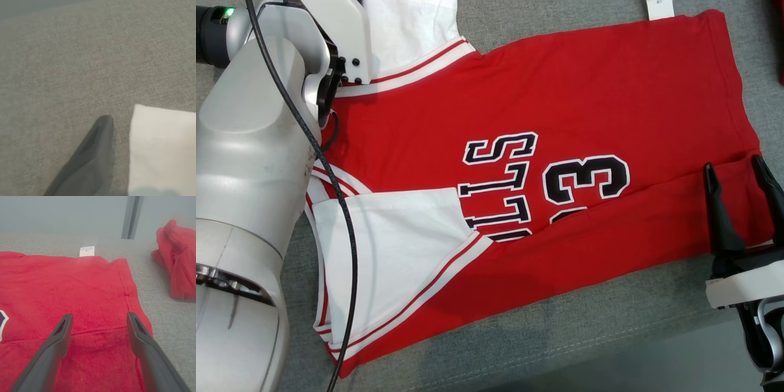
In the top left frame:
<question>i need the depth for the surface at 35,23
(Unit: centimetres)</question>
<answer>Its depth is about 16.6 centimetres.</answer>
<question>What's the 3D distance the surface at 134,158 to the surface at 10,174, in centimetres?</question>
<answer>I get 5.3 centimetres.</answer>
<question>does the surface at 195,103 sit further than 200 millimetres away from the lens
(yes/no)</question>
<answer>no</answer>
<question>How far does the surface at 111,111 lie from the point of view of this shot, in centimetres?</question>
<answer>It's roughly 11.7 centimetres from the lens.</answer>
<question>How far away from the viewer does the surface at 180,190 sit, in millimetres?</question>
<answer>About 95 millimetres from the camera.</answer>
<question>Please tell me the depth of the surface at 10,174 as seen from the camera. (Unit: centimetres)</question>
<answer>Its depth is about 10.9 centimetres.</answer>
